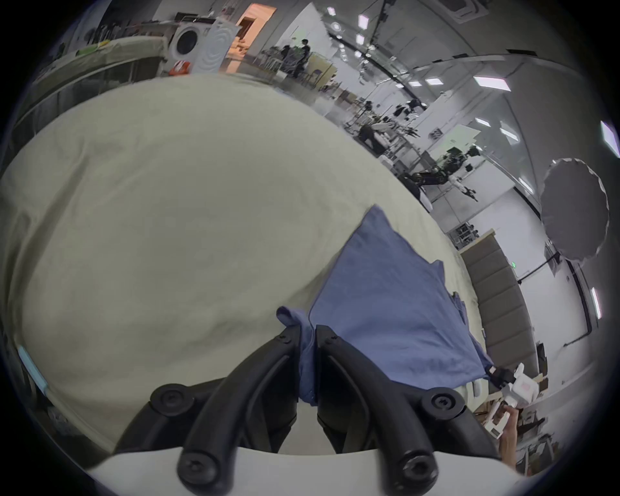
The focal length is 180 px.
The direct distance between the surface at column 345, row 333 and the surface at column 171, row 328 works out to 0.152 m.
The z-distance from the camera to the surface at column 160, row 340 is 0.093 m.
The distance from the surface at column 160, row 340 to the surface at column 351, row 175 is 0.517 m.
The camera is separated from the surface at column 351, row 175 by 0.474 m.
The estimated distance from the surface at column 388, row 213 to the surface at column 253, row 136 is 0.404 m.
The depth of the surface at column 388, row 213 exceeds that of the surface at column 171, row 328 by 0.387 m.
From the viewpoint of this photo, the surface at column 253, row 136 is 0.308 m away.
